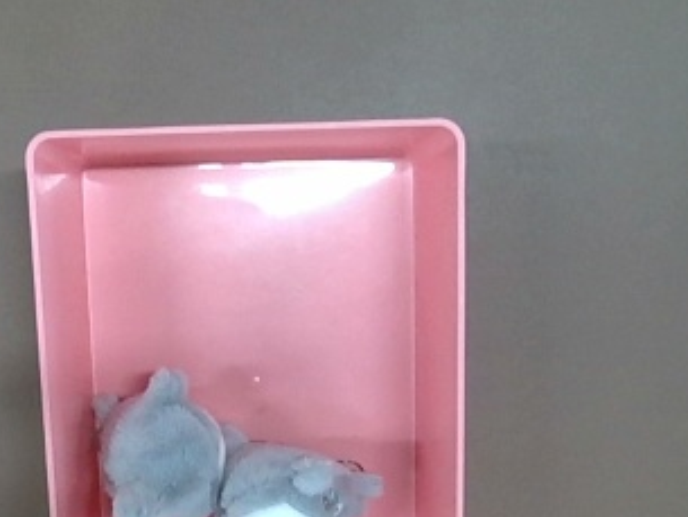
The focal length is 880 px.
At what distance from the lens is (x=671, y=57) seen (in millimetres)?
602

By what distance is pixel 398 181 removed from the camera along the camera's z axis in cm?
59.0

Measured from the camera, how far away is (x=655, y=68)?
60.2cm

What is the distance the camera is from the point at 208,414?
1.913 ft

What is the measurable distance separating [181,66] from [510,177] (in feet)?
0.742

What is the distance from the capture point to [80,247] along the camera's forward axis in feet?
1.843

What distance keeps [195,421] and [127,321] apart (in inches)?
3.69

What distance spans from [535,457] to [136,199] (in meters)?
0.323

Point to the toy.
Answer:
(231, 484)

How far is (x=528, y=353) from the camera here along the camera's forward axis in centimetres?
60.2

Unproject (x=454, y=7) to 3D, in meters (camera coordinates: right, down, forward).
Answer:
(0.069, -0.158, 0.588)

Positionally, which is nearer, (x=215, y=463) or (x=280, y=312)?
(x=215, y=463)

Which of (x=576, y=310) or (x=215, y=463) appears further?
(x=576, y=310)

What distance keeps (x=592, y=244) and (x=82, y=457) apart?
14.34 inches

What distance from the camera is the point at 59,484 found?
49.3 centimetres

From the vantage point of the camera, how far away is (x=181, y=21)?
1.875ft

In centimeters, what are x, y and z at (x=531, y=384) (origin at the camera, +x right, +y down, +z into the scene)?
(12.6, 8.7, 60.3)
